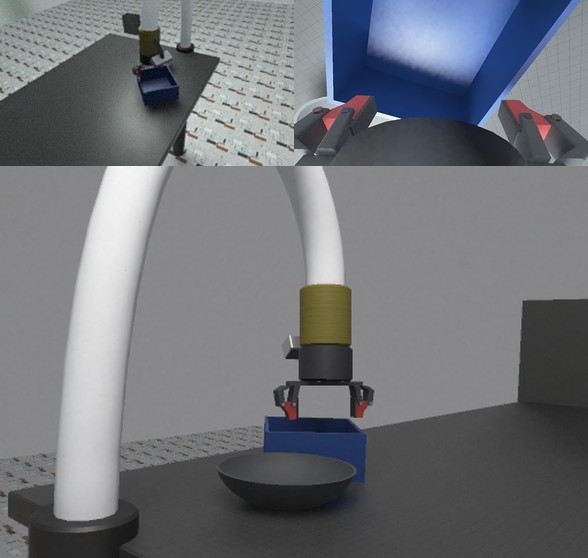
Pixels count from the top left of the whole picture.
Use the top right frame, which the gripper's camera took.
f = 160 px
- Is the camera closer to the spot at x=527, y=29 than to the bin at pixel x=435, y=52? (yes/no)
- Yes
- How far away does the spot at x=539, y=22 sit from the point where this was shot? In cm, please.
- Roughly 9.8 cm
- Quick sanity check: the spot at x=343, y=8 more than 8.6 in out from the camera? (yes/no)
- No
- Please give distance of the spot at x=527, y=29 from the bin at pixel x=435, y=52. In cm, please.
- Roughly 8.4 cm
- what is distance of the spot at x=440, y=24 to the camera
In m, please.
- Roughly 0.144 m
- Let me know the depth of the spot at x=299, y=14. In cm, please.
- Roughly 14.5 cm
